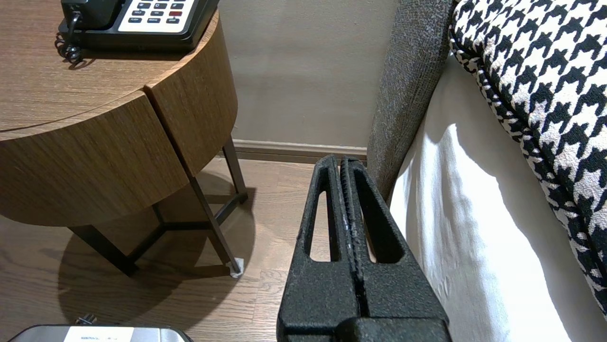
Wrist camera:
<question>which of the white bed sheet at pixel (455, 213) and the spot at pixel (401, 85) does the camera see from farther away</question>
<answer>Looks like the spot at pixel (401, 85).</answer>
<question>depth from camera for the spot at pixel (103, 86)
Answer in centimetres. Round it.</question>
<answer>I'd say 33 centimetres.</answer>
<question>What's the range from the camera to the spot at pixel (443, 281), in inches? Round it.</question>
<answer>The spot at pixel (443, 281) sits about 14 inches away.</answer>
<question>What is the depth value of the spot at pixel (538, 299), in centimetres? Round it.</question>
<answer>Approximately 24 centimetres.</answer>
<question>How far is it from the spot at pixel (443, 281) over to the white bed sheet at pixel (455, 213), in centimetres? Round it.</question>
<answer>roughly 8 centimetres</answer>
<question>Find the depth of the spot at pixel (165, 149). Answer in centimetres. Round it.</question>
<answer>Approximately 39 centimetres.</answer>
